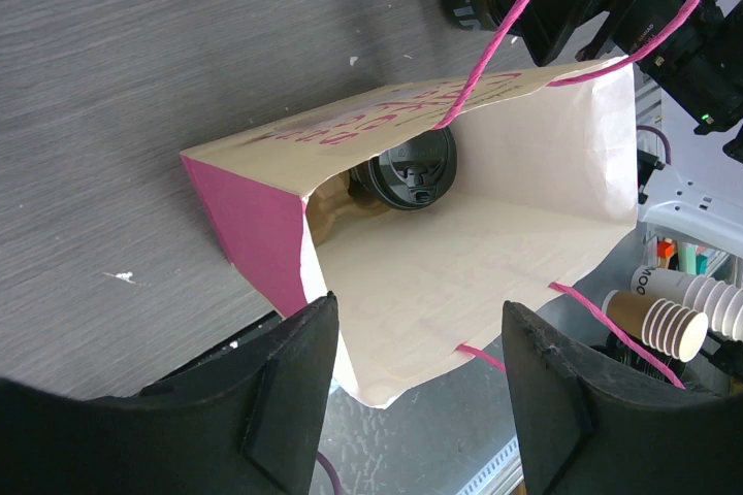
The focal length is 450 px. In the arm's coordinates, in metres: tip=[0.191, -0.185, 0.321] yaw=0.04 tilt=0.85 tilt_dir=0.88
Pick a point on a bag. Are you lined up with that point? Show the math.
Bag: at (421, 268)
Where the gripper would land if it went straight down: (205, 192)
Error right in the picture ~ 0.101 m
Error up in the picture ~ -0.043 m
Picture right, in the arm's axes = (cos(yaw), sin(yaw)) = (cos(0.04), sin(0.04)) = (0.999, 0.040)
Picture up, in the arm's axes = (-sin(yaw), cos(yaw)) = (-0.040, 0.999)
Move = error right * picture right + error up * picture up = 0.101 * (0.999, 0.040) + (-0.043) * (-0.040, 0.999) = (0.103, -0.039) m
New position = tip + move = (0.191, -0.185) + (0.103, -0.039) = (0.294, -0.224) m
Length of the move = sqrt(0.103**2 + (-0.039)**2) = 0.110 m
Lined up (within 0.02 m)? 0.110 >= 0.02, so no
